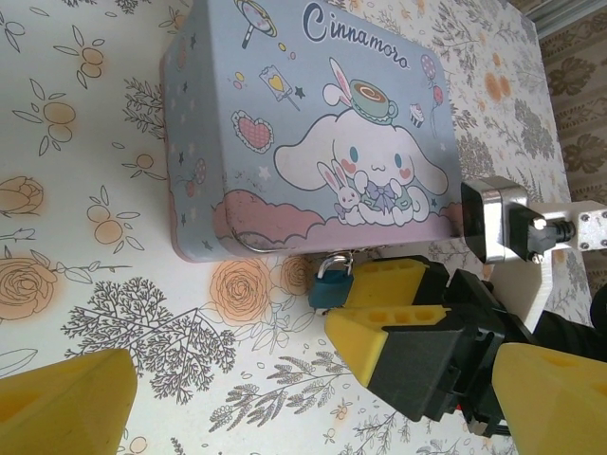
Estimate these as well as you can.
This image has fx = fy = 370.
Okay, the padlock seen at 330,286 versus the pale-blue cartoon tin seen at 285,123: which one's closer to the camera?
the pale-blue cartoon tin

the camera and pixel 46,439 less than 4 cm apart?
nope

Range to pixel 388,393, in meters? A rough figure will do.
about 0.19 m

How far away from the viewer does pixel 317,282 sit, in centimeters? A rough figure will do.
about 22 cm

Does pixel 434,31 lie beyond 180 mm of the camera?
yep

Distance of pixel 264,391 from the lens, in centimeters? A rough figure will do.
about 22 cm

